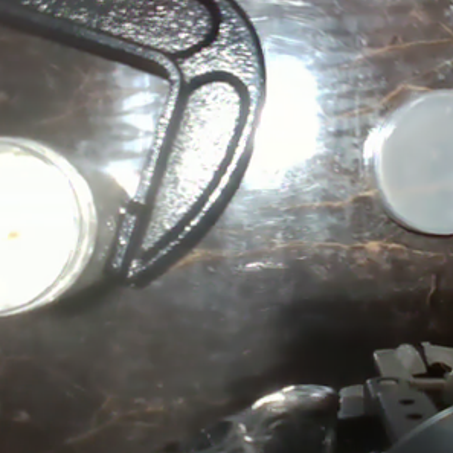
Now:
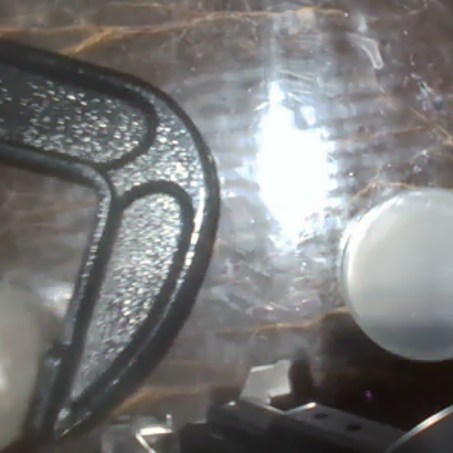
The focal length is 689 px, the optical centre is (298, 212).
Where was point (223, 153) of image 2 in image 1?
[274, 53]
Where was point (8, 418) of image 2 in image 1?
[96, 259]
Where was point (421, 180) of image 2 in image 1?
[443, 86]
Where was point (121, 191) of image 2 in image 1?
[188, 78]
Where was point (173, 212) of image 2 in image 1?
[231, 100]
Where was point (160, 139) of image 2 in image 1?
[223, 34]
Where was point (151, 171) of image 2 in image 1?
[214, 62]
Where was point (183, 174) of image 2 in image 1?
[242, 67]
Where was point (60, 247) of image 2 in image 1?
[127, 127]
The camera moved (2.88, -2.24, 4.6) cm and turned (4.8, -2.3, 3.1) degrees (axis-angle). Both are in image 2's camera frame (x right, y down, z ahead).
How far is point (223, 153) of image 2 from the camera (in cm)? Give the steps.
In image 1: (274, 53)
Lens distortion: small
With the camera's turn undone = (274, 53) rotated by (-4.8, 2.3, -3.1) degrees = (295, 114)
Shift in x = 295 - 223 = 72 px
Pixels from centre = 295 - 298 = -3 px
Depth = (focal length · move right - pixels from centre · move ahead) / shift = (689 · 2.88 - (-3) · 4.6) / 72 = (1984.32 - (-13.8)) / 72 = 1998.12 / 72 = 27.8 cm
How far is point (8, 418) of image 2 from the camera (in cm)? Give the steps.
In image 1: (96, 259)
Lens distortion: small
With the camera's turn undone = (96, 259) rotated by (-4.8, 2.3, -3.1) degrees = (128, 327)
Shift in x = 128 - 8 = 120 px
Pixels from centre = 128 - 298 = -170 px
Depth = (focal length · move right - pixels from centre · move ahead) / shift = (689 · 2.88 - (-170) · 4.6) / 120 = (1984.32 - (-782)) / 120 = 2766.32 / 120 = 23.1 cm
